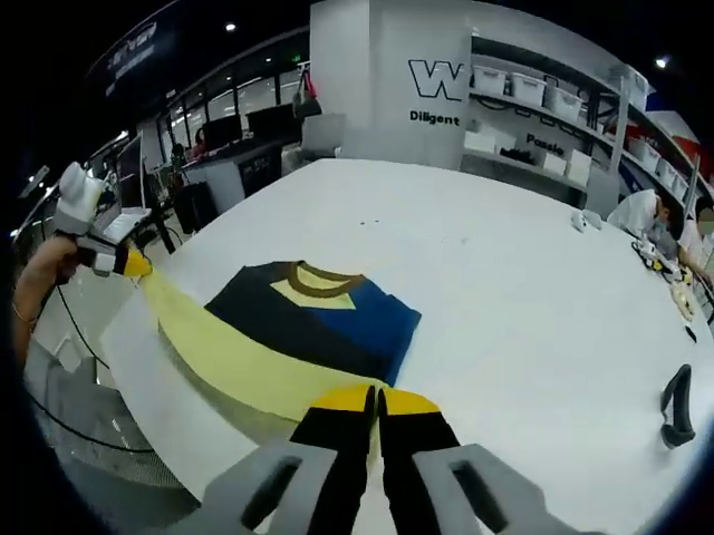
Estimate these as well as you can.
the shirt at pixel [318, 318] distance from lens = 32.5 cm
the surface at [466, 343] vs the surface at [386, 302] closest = The surface at [466, 343]
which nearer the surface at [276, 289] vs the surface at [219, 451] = The surface at [219, 451]
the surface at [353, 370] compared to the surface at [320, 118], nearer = The surface at [353, 370]
